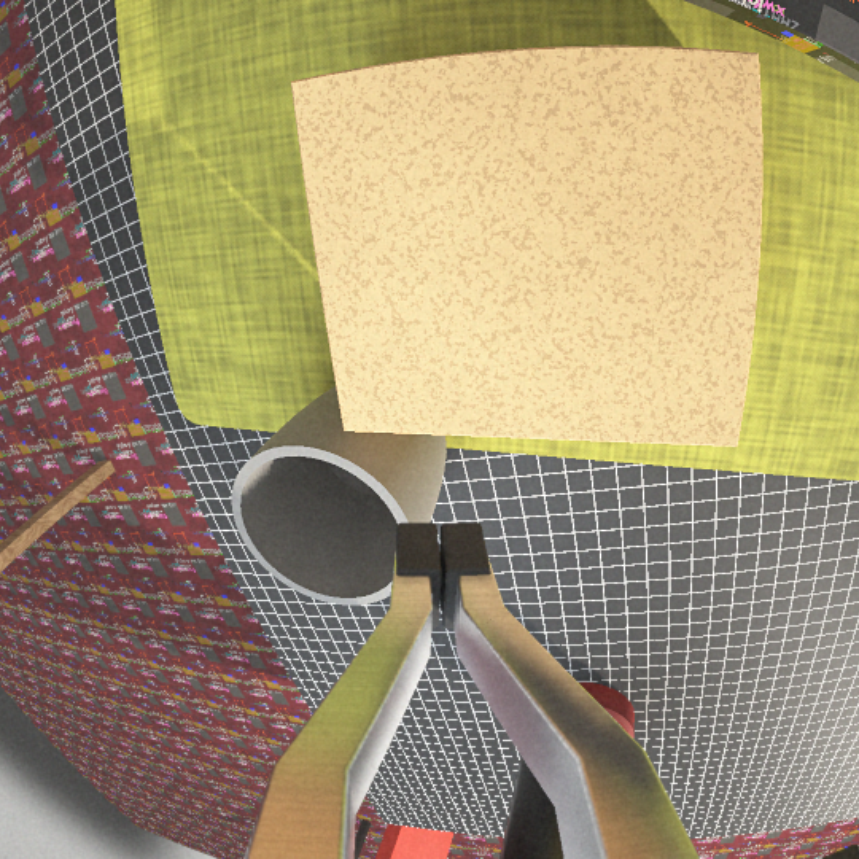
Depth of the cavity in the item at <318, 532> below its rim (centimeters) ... 8
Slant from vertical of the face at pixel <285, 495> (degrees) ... 2
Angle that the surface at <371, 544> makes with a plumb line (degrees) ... 3
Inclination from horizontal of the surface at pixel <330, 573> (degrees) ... 90
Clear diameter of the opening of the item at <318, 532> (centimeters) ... 8
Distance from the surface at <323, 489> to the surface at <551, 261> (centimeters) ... 20
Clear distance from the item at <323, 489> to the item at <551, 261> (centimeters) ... 1
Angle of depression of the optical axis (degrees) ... 58
